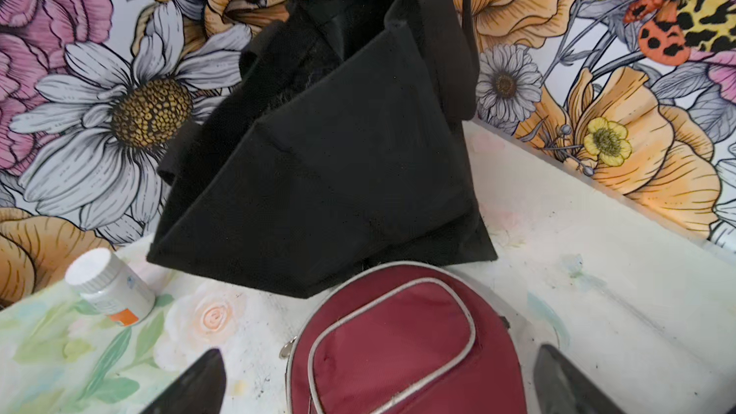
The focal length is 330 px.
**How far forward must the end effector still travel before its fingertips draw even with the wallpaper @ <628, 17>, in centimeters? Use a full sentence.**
The gripper's remaining advance to be level with the wallpaper @ <628, 17> is 34.5 cm.

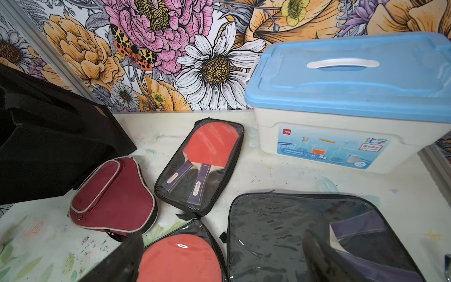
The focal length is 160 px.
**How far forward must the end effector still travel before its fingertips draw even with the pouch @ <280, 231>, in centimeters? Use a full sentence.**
The gripper's remaining advance to be level with the pouch @ <280, 231> is 13.5 cm.

